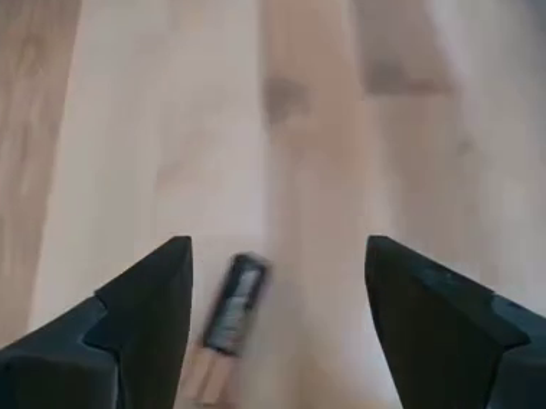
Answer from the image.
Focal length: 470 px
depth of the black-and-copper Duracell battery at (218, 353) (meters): 0.154
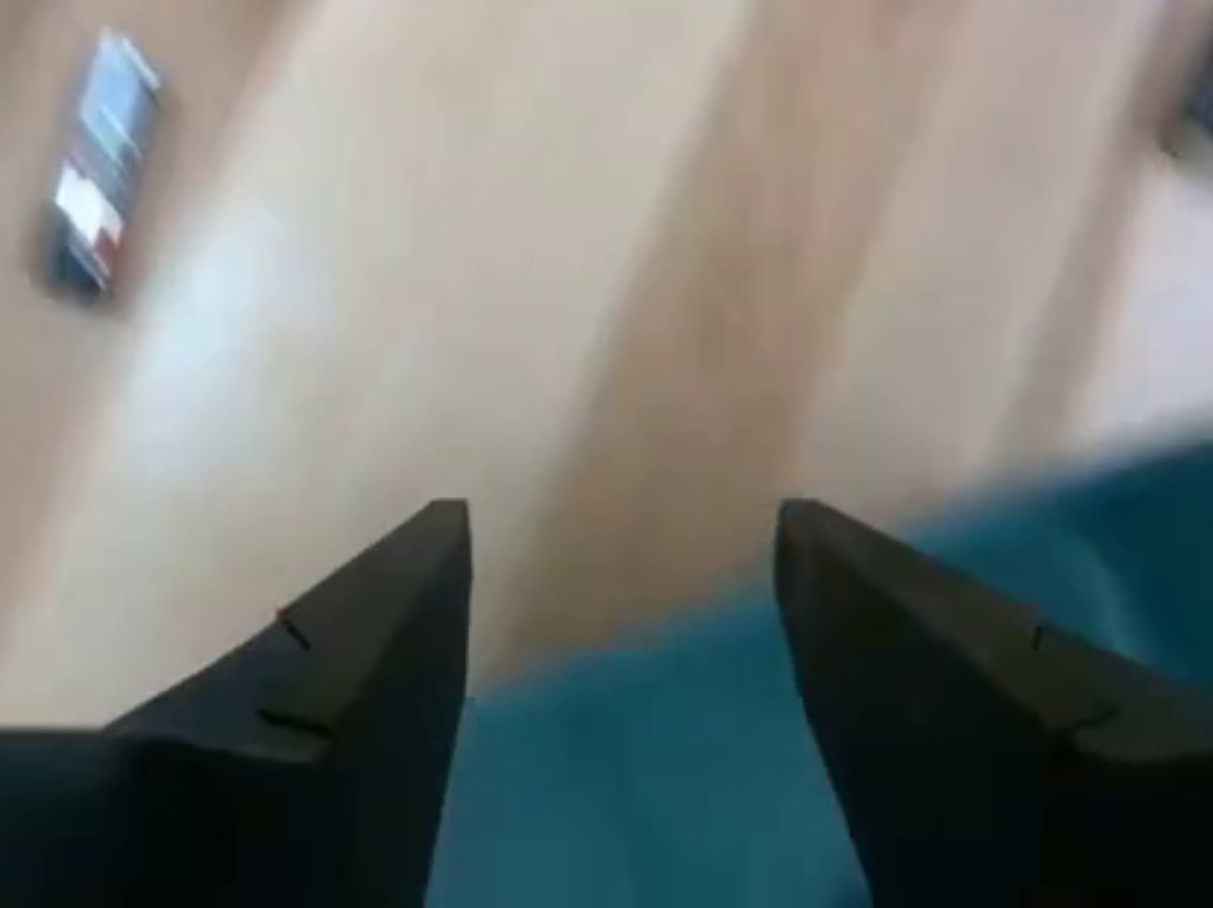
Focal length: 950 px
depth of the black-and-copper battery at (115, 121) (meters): 0.191
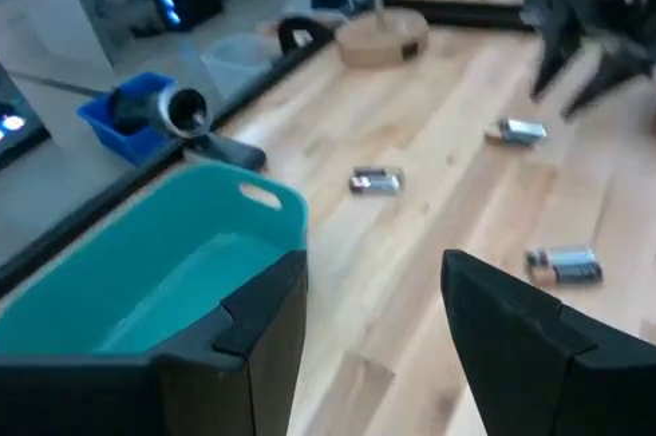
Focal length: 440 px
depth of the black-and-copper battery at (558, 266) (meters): 0.328
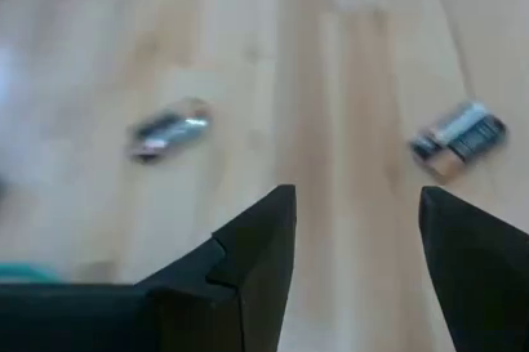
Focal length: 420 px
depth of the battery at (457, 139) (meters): 0.233
